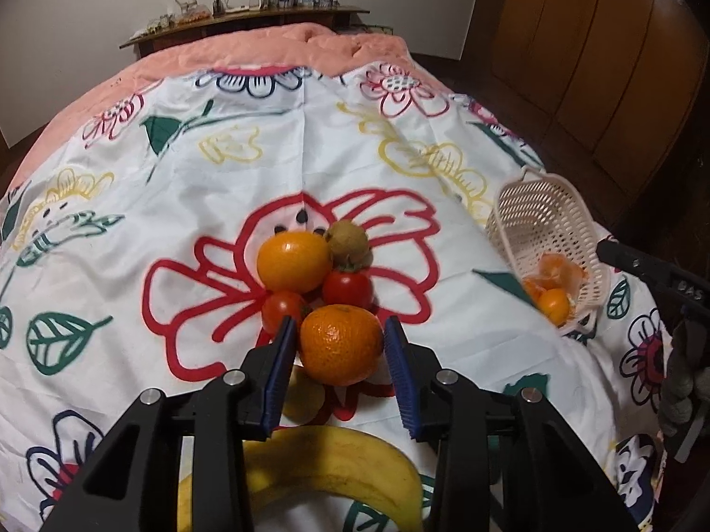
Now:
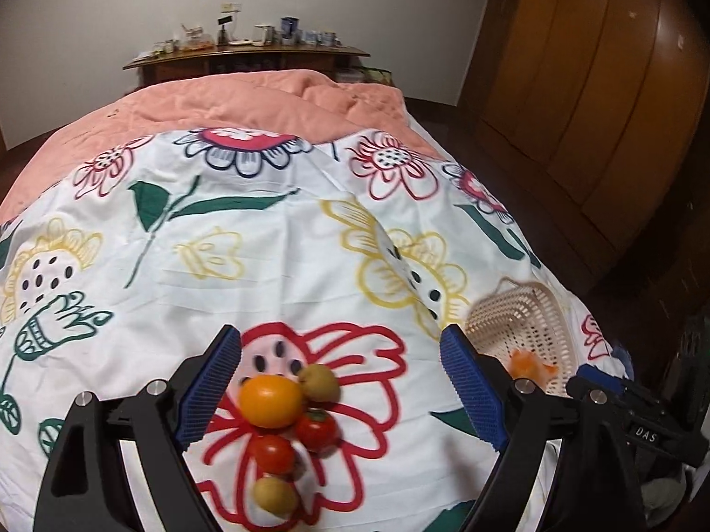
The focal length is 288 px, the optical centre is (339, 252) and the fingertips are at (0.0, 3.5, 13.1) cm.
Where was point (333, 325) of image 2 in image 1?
[358, 192]
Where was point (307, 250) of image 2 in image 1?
[325, 136]
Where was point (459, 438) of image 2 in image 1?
[511, 301]
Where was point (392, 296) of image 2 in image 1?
[415, 168]
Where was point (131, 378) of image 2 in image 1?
[138, 256]
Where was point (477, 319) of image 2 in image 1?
[504, 212]
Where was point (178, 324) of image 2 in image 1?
[193, 201]
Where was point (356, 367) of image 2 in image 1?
[386, 227]
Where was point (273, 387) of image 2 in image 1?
[296, 241]
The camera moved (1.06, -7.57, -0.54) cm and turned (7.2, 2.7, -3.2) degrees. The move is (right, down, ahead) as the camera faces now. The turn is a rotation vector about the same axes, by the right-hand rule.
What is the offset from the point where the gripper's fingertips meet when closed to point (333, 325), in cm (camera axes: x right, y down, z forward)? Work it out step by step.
Match in image 1: (358, 192)
Lens distortion: small
Corrected for the turn = (358, 192) rotated by (-7.2, -2.7, 3.2) degrees = (346, 230)
Parallax in y = 230 - 325 = -95 px
Pixels from centre = 230 - 252 = -22 px
Depth = (focal length * move down - pixels from centre * move ahead) / parallax = (288 * (-7.57) - (-22) * (-0.54)) / (-95) = (-2180.16 - 11.88) / (-95) = -2192.04 / (-95) = 23.1 cm
Right of the camera ~ -0.4 cm
Down from the camera ~ 6.0 cm
From the fingertips = (right, down, depth) - fingertips = (-0.4, 6.0, 23.1) - (0.0, 3.5, 13.1) = (-0.4, 2.5, 10.0) cm
Between the fingers? no
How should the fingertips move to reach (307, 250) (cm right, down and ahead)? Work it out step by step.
Match in image 1: (325, 136)
Lens distortion: too large to triangulate
Estimated depth ~ 26.7 cm
Right of the camera = (x - centre x) * depth / focal length = (307 - 339) * 26.7 / 288 = -3.0 cm
Down from the camera = (y - centre y) * depth / focal length = (250 - 252) * 26.7 / 288 = -0.2 cm
From the fingertips = (right, down, depth) - fingertips = (-3.0, -0.2, 26.7) - (0.0, 3.5, 13.1) = (-3.0, -3.7, 13.6) cm
Between the fingers? no
